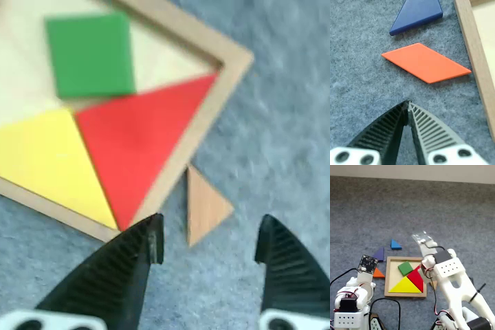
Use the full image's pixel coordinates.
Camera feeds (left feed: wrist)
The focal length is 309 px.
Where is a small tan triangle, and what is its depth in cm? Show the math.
Location: (204, 205)
Edges: (187, 206), (232, 205)
Apparent span = √((232 − 187)² + (206 − 205)²) = 45 px
Physical span ≈ 2.4 cm
Distance = focal length × physical span / apparent span = 309 × 2.4 / 45 = 16.5 cm
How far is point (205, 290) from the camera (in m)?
0.19
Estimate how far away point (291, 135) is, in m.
0.16
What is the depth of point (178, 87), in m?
0.14
